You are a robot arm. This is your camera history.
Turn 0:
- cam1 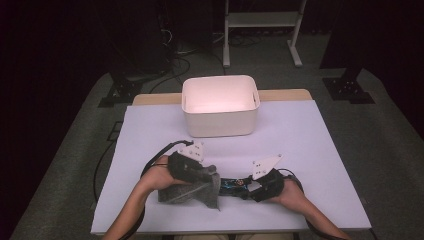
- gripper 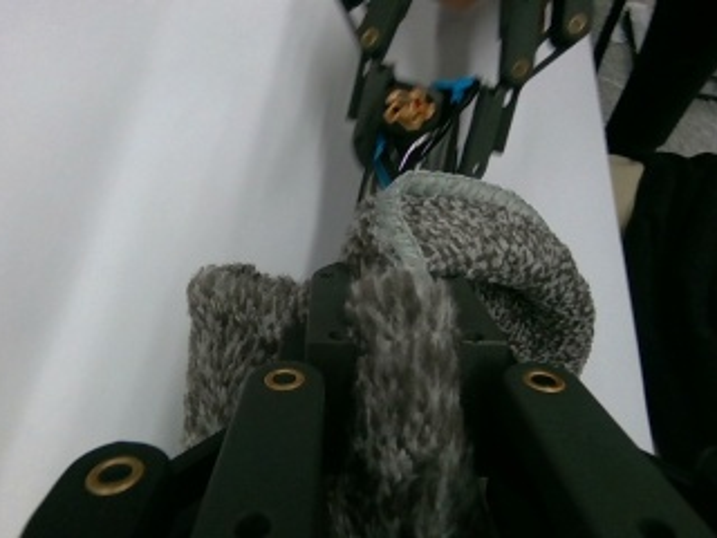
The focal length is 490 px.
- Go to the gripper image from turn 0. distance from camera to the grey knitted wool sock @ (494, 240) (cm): 9
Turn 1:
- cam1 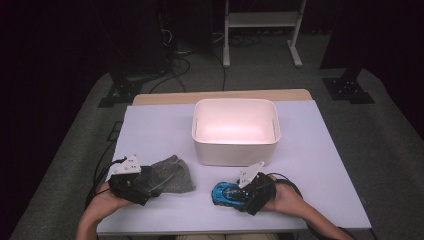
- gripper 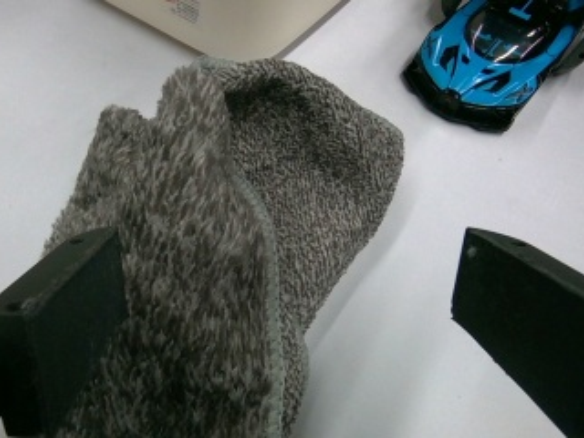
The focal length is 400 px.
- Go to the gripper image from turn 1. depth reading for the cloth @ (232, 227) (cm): 12
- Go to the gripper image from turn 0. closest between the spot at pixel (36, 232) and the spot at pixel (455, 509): spot at pixel (455, 509)
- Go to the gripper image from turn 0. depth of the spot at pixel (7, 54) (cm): 24
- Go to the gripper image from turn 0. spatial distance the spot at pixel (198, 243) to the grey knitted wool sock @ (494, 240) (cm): 15
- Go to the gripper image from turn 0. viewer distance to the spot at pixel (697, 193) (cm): 33
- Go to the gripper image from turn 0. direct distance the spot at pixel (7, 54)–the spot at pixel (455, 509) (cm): 29
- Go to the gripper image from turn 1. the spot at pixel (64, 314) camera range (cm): 6
